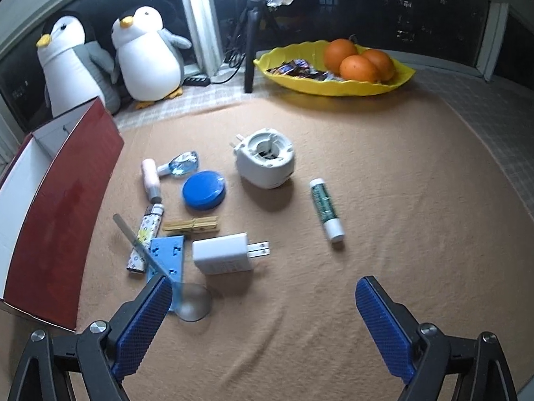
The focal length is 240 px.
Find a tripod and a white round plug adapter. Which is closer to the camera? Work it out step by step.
Tripod: pixel (252, 34), depth ≈ 34.9 cm
White round plug adapter: pixel (266, 162), depth ≈ 24.0 cm
Compare the depths: 24.0 < 34.9
Closer: white round plug adapter
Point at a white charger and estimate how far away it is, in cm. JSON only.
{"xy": [222, 257], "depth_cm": 19.8}
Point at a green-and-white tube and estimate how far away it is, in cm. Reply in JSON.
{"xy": [325, 209], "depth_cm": 23.7}
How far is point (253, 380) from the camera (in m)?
0.165
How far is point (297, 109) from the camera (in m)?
0.366
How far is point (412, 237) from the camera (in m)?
0.224
